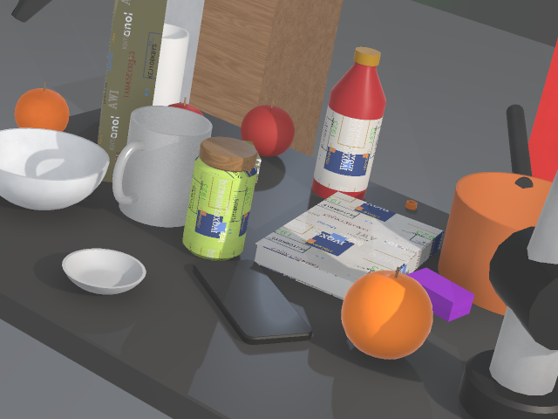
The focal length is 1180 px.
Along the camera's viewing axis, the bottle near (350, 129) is 137 cm out.
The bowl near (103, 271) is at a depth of 114 cm.
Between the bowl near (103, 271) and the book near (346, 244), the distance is 26 cm.
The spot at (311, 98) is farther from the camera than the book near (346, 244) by 232 cm.
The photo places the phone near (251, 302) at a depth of 113 cm.
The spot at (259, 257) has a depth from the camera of 122 cm.
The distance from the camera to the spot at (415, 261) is 127 cm.
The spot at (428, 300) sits 107 cm from the camera.
